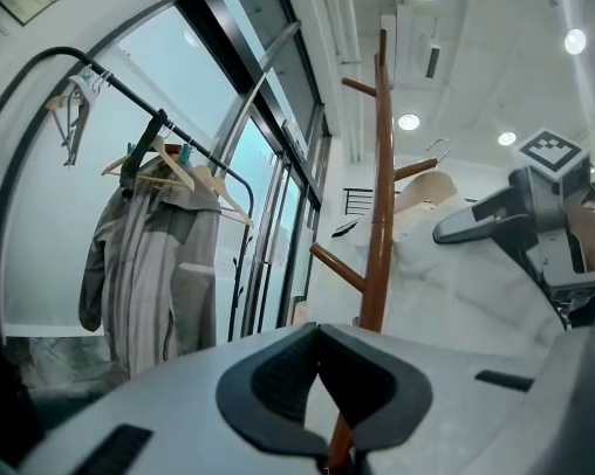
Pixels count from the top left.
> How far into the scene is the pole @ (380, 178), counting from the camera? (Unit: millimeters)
239 mm
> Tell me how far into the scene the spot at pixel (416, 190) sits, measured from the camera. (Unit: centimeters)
23.4 cm
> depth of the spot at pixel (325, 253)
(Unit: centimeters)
23.7 cm
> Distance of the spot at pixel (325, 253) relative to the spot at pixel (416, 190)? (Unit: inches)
6.9 in
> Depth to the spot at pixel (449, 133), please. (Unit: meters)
3.589 m
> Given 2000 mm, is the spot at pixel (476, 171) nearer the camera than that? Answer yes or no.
no
